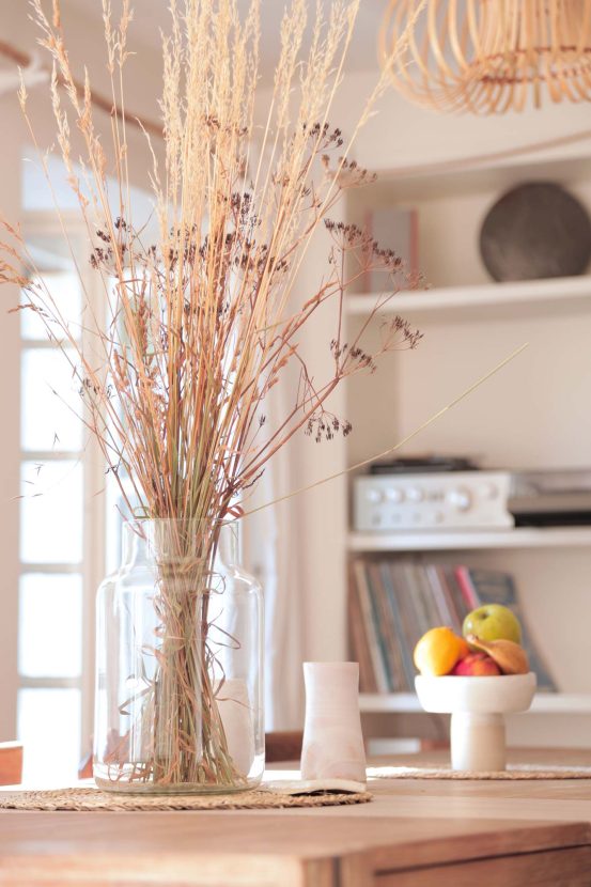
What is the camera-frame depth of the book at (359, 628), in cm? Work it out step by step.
Edges: (349, 562), (372, 693)
Actual size across the line of sight ≈ 31.3 cm
Size in the image = sqrt((372 - 349)^2 + (693 - 562)^2) = 133 px
Focal length ≈ 2250 px
Distance = focal length * actual size / size in the image = 2250 * 31.3 / 133 = 529.5 cm
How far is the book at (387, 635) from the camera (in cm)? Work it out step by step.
Edges: (378, 565), (399, 691)
Actual size across the line of sight ≈ 30.0 cm
Size in the image = sqrt((399 - 378)^2 + (691 - 565)^2) = 128 px
Distance = focal length * actual size / size in the image = 2250 * 30.0 / 128 = 527.3 cm
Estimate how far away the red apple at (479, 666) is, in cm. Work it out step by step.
Edges: (451, 673), (500, 673)
Actual size across the line of sight ≈ 8.0 cm
Size in the image = 500 - 451 = 49 px
Distance = focal length * actual size / size in the image = 2250 * 8.0 / 49 = 367.3 cm
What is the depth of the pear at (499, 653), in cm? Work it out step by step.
Edges: (473, 635), (519, 675)
Actual size across the line of sight ≈ 9.9 cm
Size in the image = sqrt((519 - 473)^2 + (675 - 635)^2) = 61 px
Distance = focal length * actual size / size in the image = 2250 * 9.9 / 61 = 365.2 cm
